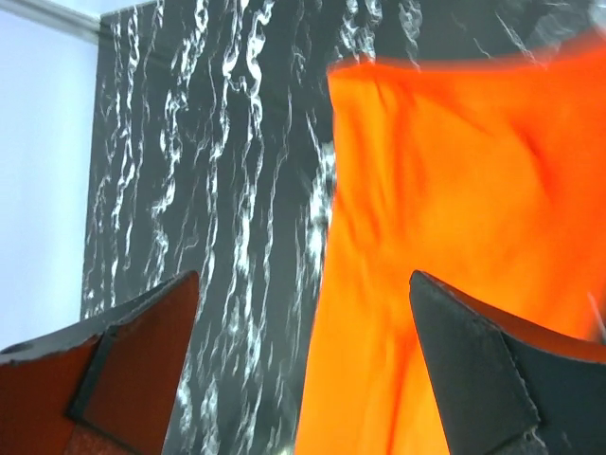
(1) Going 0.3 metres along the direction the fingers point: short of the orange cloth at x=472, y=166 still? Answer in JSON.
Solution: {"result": false}
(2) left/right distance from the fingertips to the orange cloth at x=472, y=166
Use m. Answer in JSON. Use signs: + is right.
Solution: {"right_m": 0.124}
